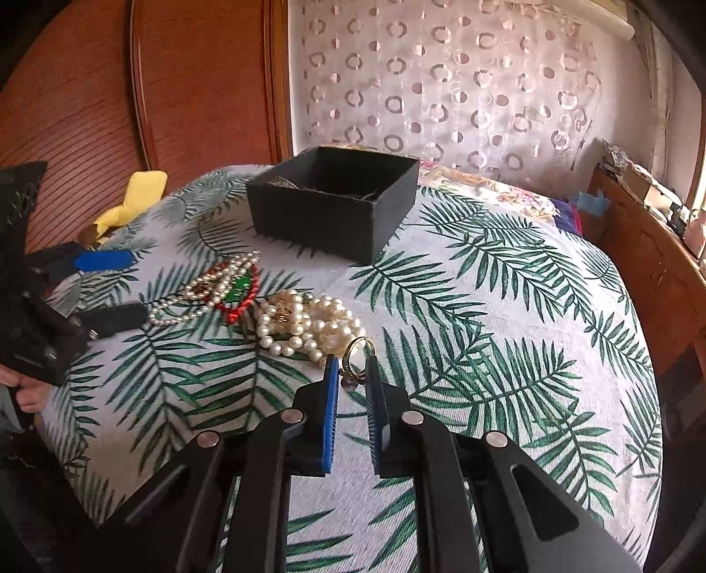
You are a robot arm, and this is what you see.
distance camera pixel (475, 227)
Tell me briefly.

268 millimetres or so.

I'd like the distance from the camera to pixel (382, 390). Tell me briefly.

Approximately 94 millimetres.

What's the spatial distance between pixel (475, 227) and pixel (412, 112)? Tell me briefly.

Just about 1890 millimetres.

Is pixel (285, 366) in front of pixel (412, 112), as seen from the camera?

Yes

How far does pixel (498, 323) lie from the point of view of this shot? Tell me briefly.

Estimated at 174 millimetres.

